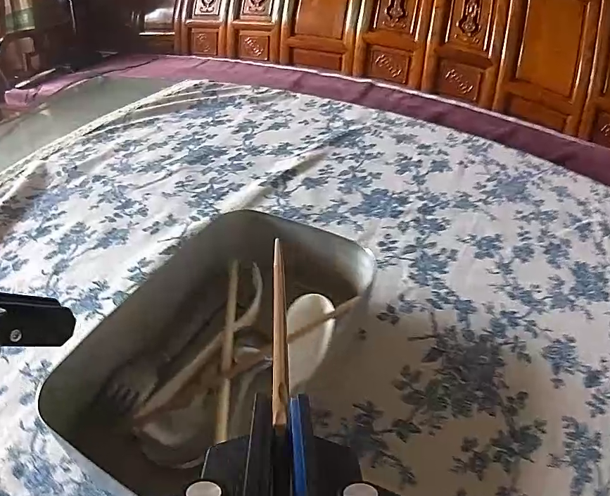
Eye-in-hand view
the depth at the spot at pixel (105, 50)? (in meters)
1.658
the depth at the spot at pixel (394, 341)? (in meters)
0.298
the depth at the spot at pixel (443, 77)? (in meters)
1.188
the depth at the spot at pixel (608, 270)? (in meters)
0.385
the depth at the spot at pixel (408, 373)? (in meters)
0.276
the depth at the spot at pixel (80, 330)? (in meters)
0.291
